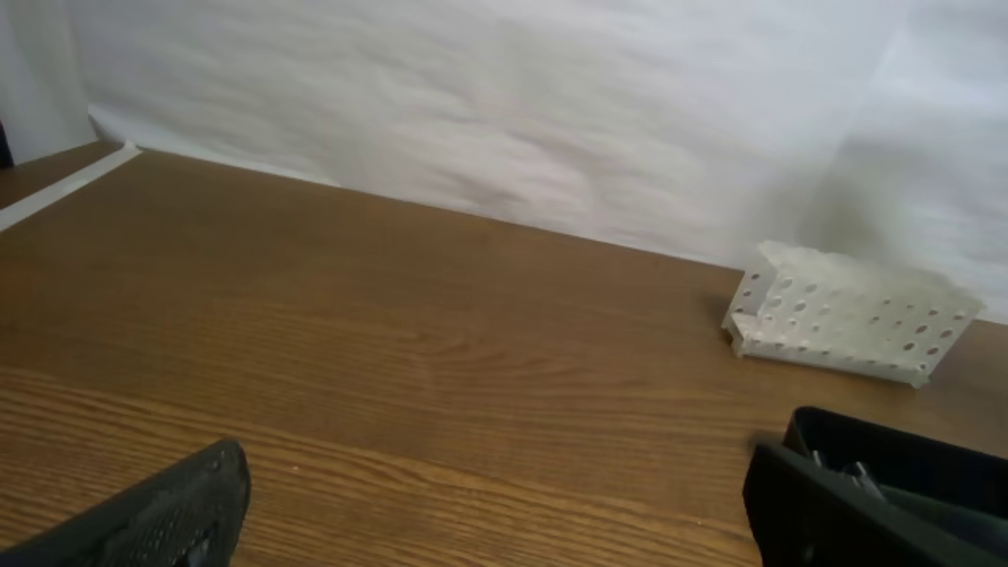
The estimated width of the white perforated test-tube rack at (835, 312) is 98 mm.
